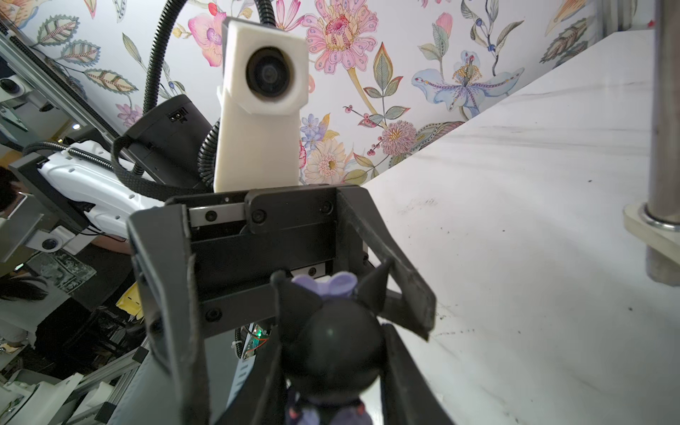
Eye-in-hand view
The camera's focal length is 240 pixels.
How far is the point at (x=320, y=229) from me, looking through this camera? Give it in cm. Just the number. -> 15.0
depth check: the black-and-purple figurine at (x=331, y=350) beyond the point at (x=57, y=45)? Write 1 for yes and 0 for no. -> 0
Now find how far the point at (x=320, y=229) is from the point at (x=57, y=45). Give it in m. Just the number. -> 0.749
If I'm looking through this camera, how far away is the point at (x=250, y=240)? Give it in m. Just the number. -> 0.131
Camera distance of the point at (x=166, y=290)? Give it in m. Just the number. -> 0.072
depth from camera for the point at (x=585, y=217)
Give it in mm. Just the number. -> 256
